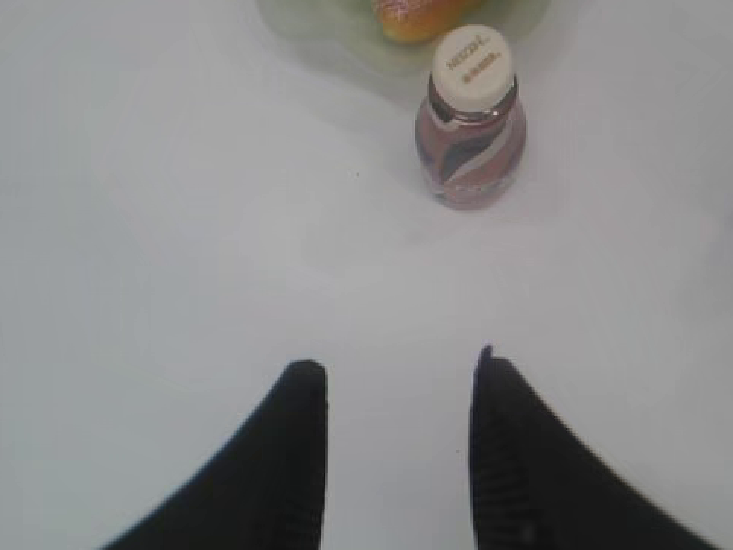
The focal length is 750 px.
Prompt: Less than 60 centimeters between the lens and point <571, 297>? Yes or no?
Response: Yes

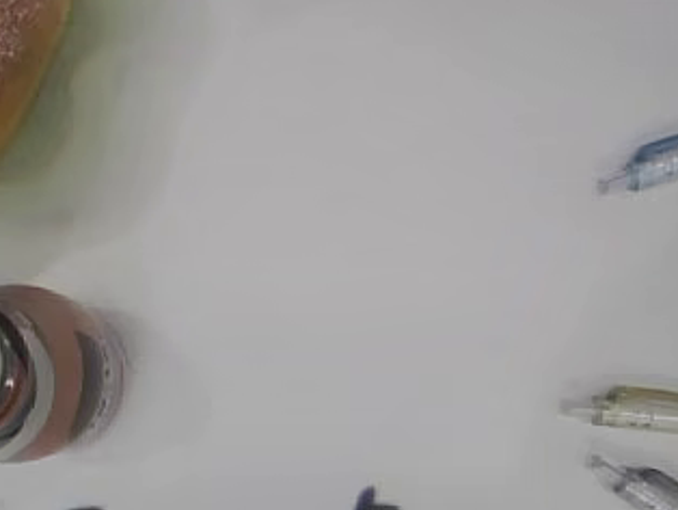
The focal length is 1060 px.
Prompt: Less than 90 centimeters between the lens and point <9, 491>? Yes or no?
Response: Yes

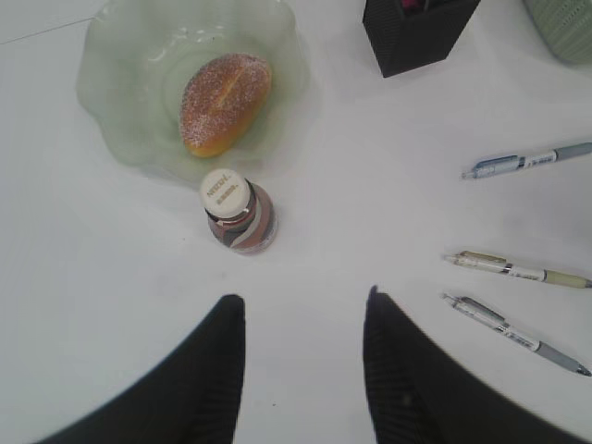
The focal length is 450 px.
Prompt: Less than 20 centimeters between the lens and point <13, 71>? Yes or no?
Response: No

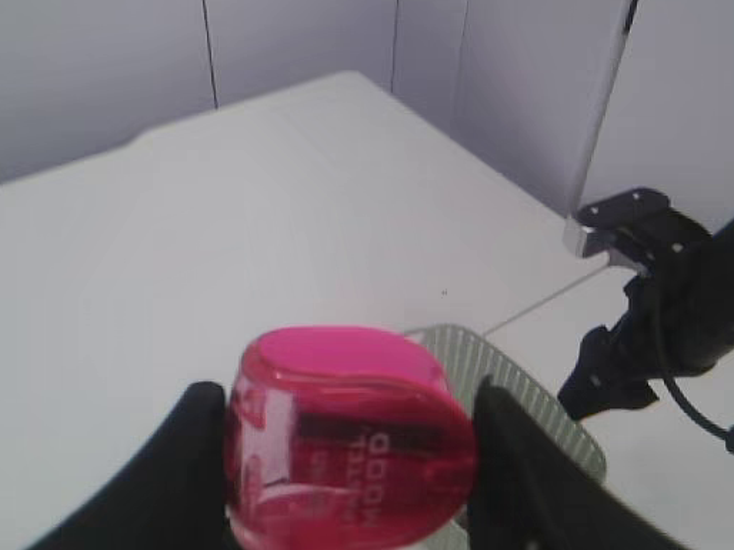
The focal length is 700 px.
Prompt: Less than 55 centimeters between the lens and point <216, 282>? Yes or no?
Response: No

